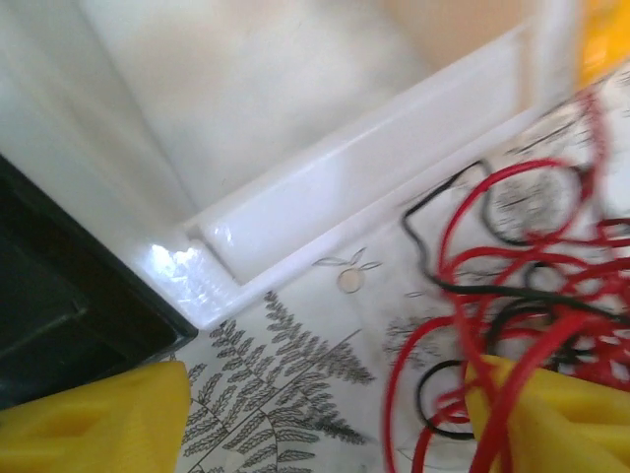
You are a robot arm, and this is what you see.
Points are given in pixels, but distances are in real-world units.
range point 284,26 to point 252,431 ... 14 centimeters
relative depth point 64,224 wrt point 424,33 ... -6 centimeters
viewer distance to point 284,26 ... 14 centimeters
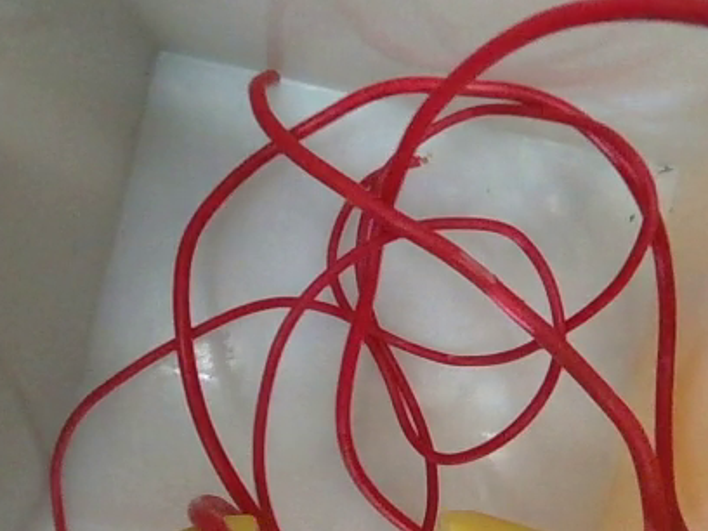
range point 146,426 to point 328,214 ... 5 centimeters
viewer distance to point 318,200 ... 12 centimeters
